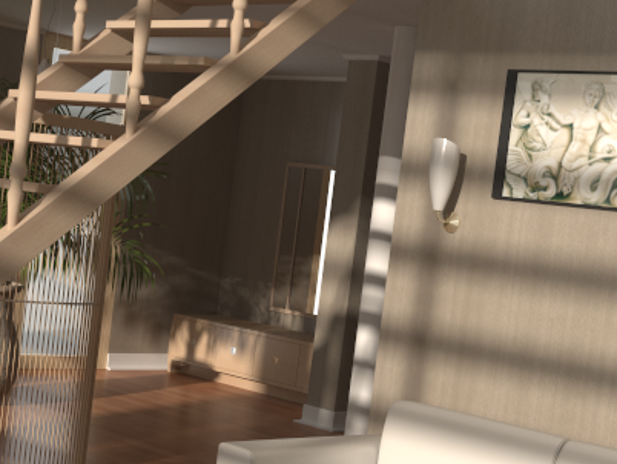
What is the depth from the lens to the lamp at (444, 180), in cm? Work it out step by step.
Edges: (450, 140), (445, 230)
Physical size across the line of sight: about 34.6 cm
Size in pixels = sqrt((450 - 445)^2 + (230 - 140)^2) = 90 px
Focal length: about 1360 px
Depth = focal length * physical size / size in pixels = 1360 * 34.6 / 90 = 522.8 cm
